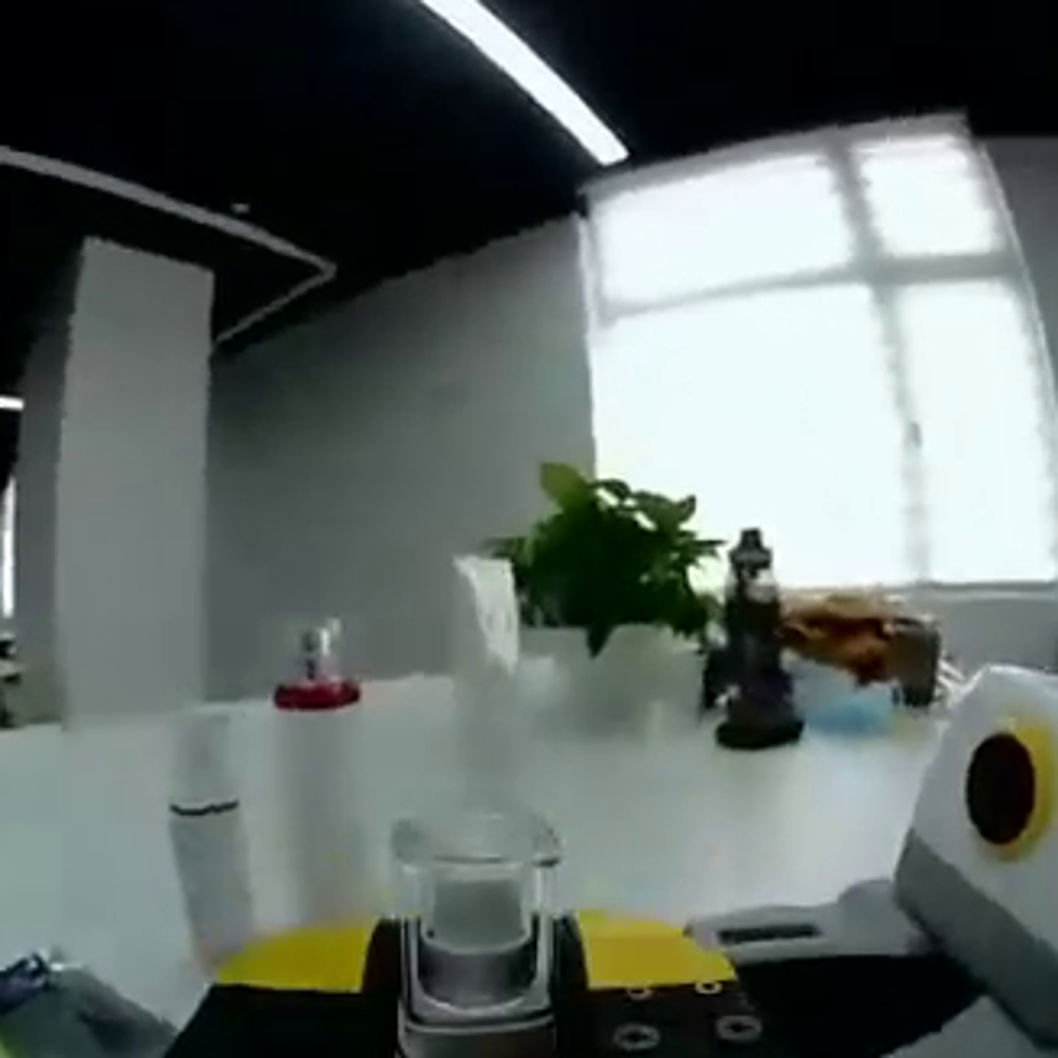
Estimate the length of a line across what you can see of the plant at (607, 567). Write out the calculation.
True size ≈ 29.3 cm
Opposite edges: (508, 540), (698, 592)
Apparent size = √((698 - 508)² + (592 - 540)²) = 197 px
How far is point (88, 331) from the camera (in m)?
2.366
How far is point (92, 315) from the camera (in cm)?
237.5
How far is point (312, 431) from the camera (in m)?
3.352
